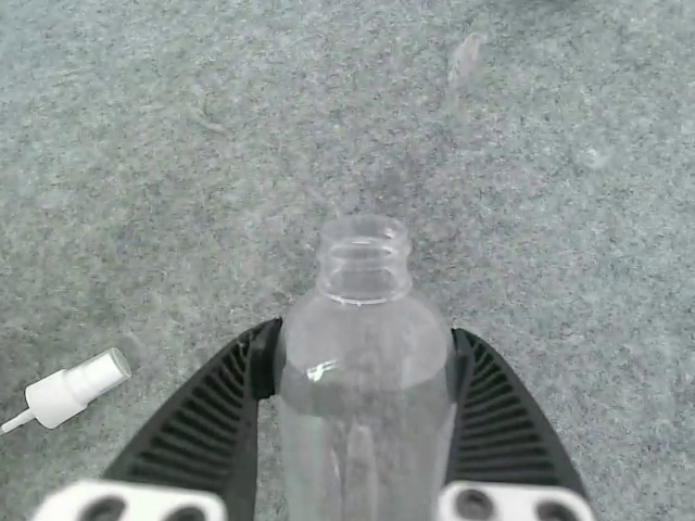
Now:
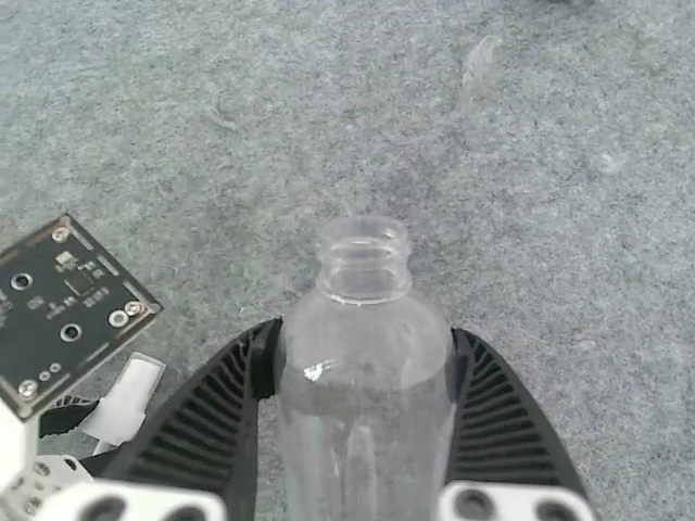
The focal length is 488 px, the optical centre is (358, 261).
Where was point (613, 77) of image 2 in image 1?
[598, 72]
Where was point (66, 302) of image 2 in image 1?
moved
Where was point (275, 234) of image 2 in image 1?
[263, 236]
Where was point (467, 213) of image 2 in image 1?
[455, 210]
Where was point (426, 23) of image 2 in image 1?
[411, 21]
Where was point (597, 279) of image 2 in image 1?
[586, 273]
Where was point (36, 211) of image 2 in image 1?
[23, 217]
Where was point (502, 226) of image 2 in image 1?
[490, 222]
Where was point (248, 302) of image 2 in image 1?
[237, 304]
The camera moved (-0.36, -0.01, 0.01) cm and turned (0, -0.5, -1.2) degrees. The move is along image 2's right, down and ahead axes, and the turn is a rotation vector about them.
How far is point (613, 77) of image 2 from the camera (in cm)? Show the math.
Match in image 1: (598, 72)
Lens distortion: small
With the camera's turn undone = (598, 72) rotated by (0, 0.5, 1.2) degrees = (607, 76)
Parallax in x = 607 - 613 = -6 px, too small to triangulate
Depth ~ 32.5 cm
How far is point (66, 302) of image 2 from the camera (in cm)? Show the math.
Match in image 1: it moved, so can't triangulate
Depth ~ 11.7 cm
